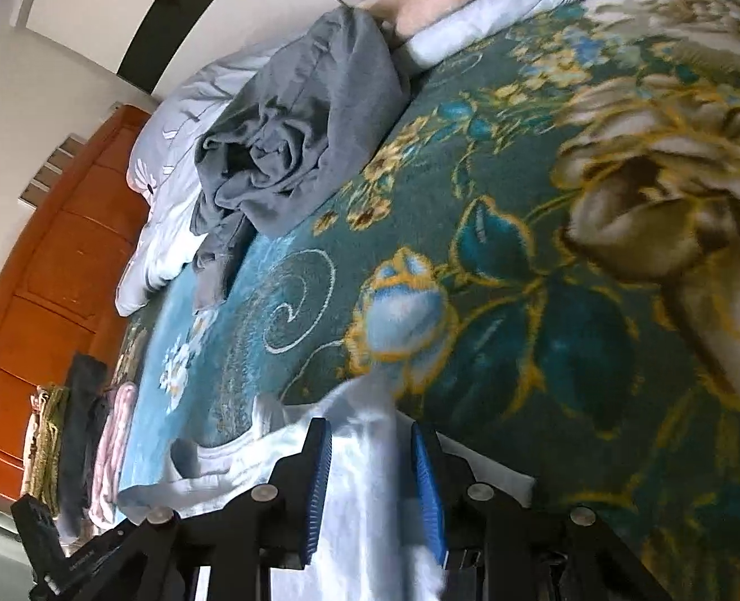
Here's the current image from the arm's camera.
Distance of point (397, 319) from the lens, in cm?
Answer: About 16.9 centimeters from the camera.
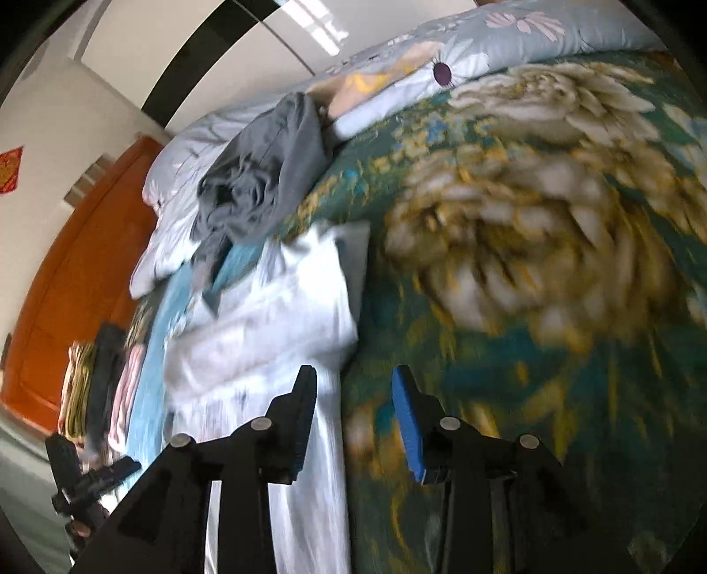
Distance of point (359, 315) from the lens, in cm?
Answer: About 18.7 centimeters from the camera.
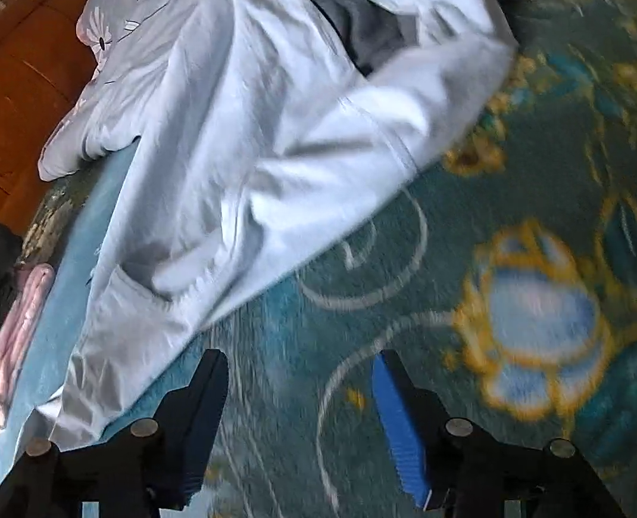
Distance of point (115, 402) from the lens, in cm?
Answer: About 22.1 centimeters from the camera.
